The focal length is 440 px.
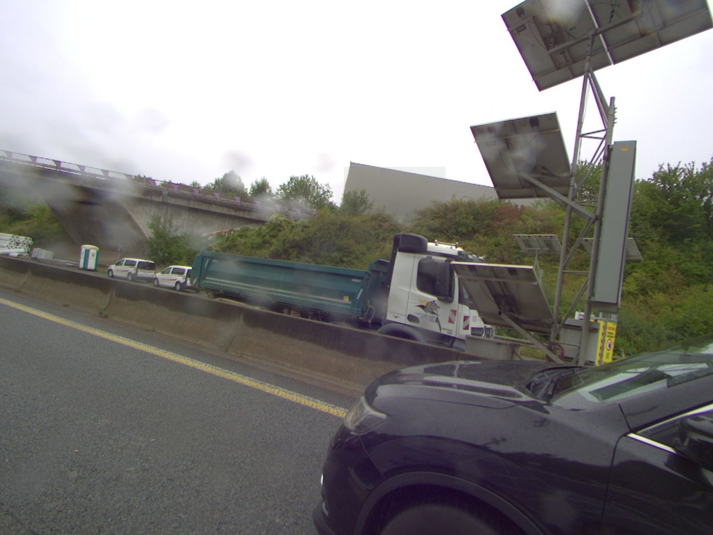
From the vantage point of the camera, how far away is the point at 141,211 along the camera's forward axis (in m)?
49.2

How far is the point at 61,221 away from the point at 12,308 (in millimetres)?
57918

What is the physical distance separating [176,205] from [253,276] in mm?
41513

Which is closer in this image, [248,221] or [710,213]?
[710,213]

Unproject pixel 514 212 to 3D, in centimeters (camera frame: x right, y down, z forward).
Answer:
(1359, -449, 3734)

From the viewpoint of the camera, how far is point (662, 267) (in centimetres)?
2782

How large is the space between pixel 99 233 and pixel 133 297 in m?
51.8

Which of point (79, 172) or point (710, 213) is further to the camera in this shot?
point (79, 172)

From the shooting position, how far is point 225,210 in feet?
160

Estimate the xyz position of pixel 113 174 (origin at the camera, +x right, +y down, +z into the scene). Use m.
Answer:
(-25.89, -9.54, 48.16)

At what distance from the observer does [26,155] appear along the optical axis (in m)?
47.8

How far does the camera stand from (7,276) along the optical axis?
12665 millimetres

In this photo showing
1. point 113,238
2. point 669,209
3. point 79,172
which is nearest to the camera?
point 669,209

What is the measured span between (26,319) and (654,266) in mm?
31901

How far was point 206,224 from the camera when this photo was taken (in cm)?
4960

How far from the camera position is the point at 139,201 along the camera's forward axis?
4925cm

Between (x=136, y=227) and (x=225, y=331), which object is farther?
(x=136, y=227)

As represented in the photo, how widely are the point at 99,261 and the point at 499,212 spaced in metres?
44.1

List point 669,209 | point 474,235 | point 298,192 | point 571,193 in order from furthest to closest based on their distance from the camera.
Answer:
point 298,192, point 474,235, point 669,209, point 571,193

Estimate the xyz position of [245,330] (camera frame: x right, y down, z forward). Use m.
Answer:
(-1.91, 1.05, 7.64)

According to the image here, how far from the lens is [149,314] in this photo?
900 centimetres

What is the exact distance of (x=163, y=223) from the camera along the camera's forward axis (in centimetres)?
4617

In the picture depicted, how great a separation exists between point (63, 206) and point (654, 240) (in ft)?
206
